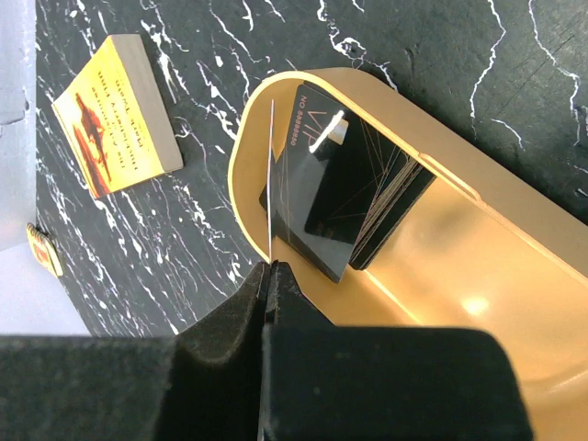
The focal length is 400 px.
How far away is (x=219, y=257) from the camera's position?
0.337m

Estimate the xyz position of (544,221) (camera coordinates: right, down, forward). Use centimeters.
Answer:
(8.3, 0.0, 13.2)

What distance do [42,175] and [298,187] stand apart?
1.875 feet

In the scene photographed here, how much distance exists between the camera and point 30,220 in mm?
756

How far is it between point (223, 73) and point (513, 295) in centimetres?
20.6

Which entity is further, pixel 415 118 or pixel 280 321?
pixel 415 118

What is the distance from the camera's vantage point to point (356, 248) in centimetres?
20.9

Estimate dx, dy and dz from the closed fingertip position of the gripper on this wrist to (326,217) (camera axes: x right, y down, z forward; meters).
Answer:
(0.025, -0.021, 0.043)

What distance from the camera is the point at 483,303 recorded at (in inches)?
7.34

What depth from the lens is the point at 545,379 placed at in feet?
0.582

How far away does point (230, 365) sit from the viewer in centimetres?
4.4

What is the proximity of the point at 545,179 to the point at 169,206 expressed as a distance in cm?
29.8

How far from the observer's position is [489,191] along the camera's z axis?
13.3 cm

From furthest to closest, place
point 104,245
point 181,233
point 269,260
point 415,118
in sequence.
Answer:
point 104,245, point 181,233, point 269,260, point 415,118

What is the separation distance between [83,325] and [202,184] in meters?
0.660

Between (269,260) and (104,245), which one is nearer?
(269,260)

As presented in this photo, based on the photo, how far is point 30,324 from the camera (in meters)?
0.768

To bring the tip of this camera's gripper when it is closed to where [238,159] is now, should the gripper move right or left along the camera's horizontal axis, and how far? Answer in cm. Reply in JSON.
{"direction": "left", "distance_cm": 2.0}

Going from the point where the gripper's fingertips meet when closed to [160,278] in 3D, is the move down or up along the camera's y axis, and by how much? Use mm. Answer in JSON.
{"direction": "down", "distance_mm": 45}

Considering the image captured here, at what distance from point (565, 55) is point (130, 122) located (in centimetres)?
28.9

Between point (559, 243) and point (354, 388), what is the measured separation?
123mm

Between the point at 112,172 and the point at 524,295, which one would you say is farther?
the point at 112,172

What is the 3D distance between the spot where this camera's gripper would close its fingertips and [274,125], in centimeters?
8.0

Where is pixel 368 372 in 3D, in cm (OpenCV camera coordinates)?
(0.6, 1.2, 3.1)

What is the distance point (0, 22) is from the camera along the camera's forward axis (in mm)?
427

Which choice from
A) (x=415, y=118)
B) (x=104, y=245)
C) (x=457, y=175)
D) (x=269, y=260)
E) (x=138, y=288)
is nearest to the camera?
(x=457, y=175)

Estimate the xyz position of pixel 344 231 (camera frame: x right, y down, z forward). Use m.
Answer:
(0.024, 0.005, 0.188)
